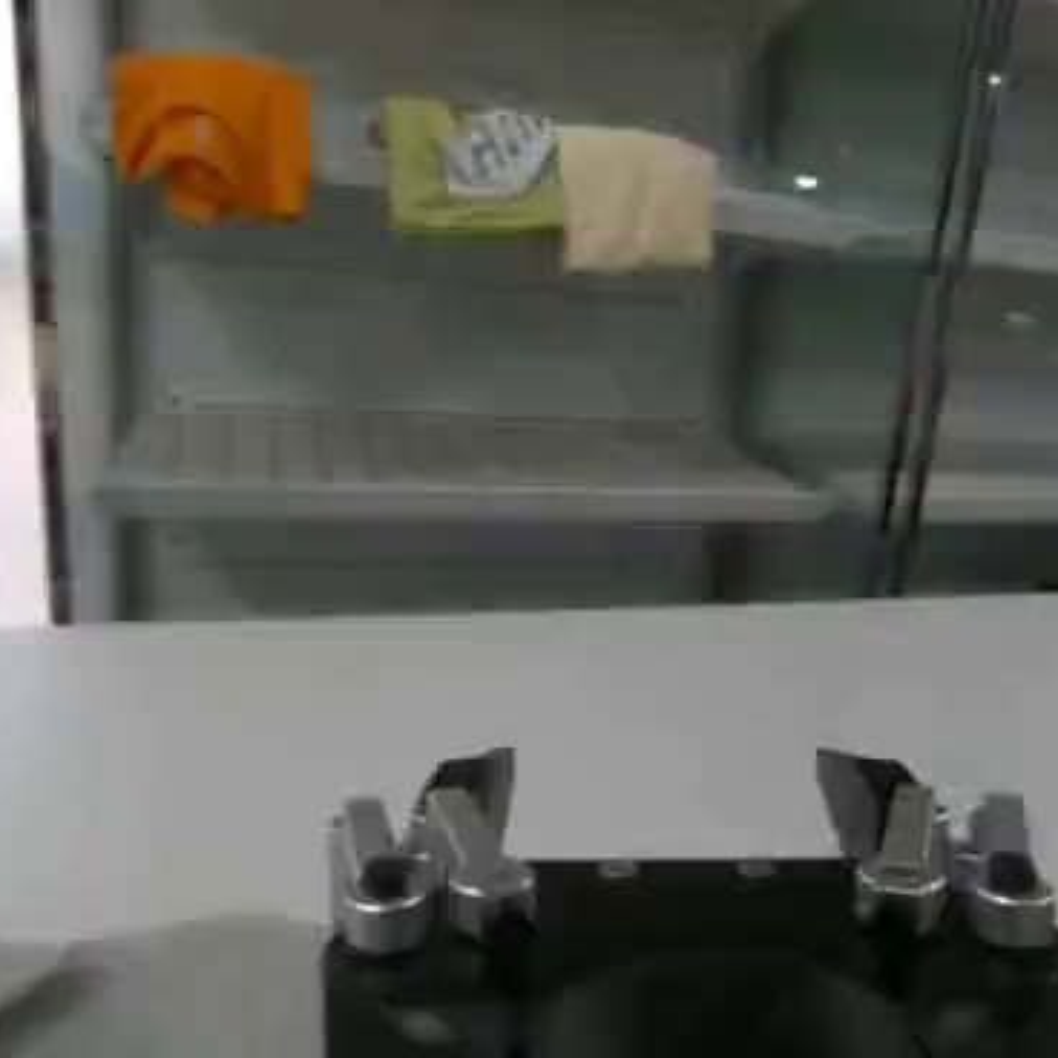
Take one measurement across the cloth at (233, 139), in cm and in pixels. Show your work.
Actual span ≈ 17.9 cm
Edge pixels: (116, 139), (309, 139)
Span in pixels = 309 - 116 = 193 px
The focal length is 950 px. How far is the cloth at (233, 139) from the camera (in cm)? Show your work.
Distance from the camera = focal length · actual span / span in pixels = 950 · 17.9 / 193 = 88.1 cm
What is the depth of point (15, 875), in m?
0.32
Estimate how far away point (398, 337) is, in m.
1.41
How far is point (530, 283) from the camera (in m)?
1.45
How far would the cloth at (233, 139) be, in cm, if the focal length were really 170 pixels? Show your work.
Distance from the camera = focal length · actual span / span in pixels = 170 · 17.9 / 193 = 15.8 cm
